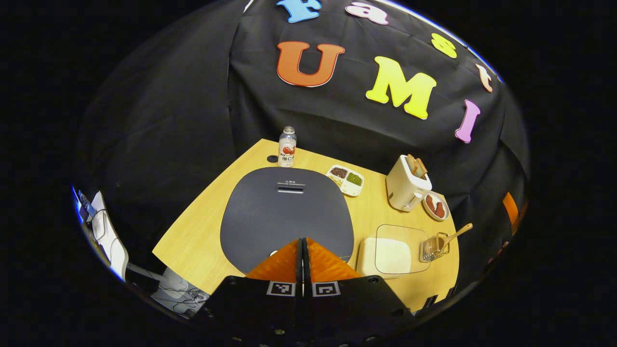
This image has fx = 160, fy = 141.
Checking: how far is the wooden table at (202, 231) from my camera right now?
The depth of the wooden table at (202, 231) is 33.4cm.
For my depth test, please say which of the divided snack tray at (346, 179) and the toaster at (407, 185) is the farther object.
Of the divided snack tray at (346, 179) and the toaster at (407, 185), the one farther from the camera is the divided snack tray.
For the log: distance between the toaster at (407, 185) and the small plate at (436, 206)?
Taking depth into account, the toaster at (407, 185) and the small plate at (436, 206) are 30.4cm apart.
Let me know the depth of the small plate at (436, 206).
From the lens, the small plate at (436, 206) is about 51.8cm away.
